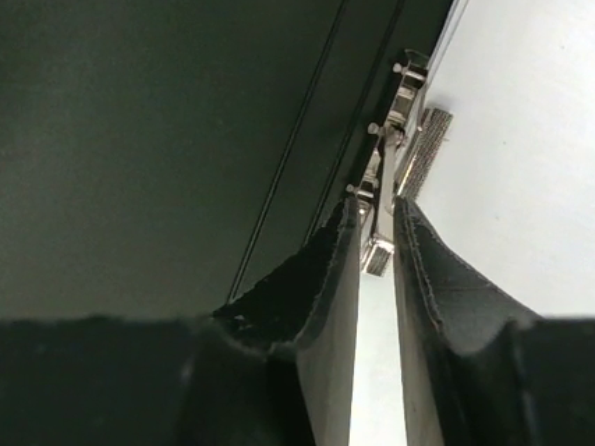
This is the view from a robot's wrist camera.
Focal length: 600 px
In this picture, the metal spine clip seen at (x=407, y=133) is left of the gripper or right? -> Should be right.
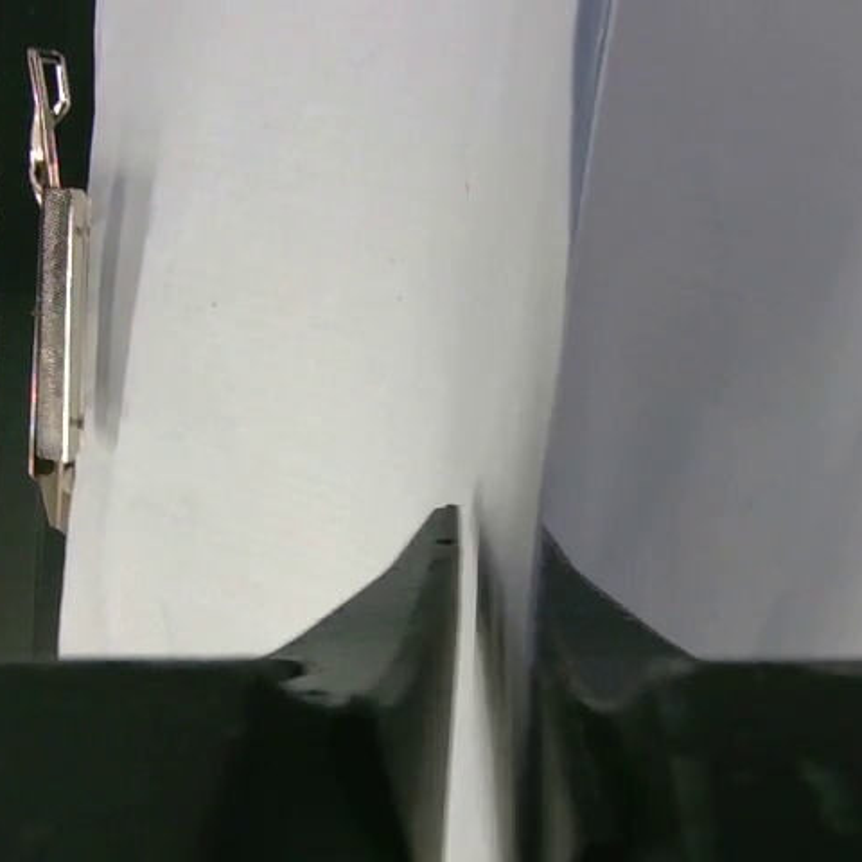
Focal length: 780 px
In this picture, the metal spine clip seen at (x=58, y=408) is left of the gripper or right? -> Should be left.
